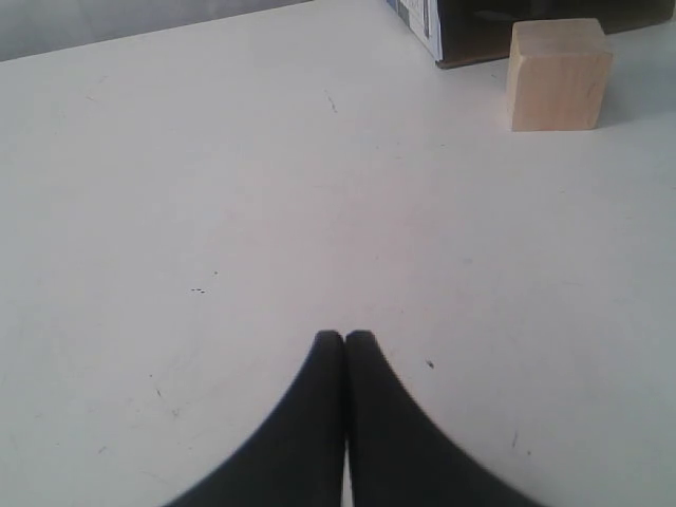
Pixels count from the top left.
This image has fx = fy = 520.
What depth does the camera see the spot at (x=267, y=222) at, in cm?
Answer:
roughly 39.5 centimetres
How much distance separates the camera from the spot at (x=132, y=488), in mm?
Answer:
roughly 249 millimetres
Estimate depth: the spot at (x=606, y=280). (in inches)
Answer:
roughly 12.5 inches
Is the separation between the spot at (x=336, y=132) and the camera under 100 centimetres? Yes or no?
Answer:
yes
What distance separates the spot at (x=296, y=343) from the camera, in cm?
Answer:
roughly 30.4 centimetres
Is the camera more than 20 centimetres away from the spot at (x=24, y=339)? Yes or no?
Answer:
yes
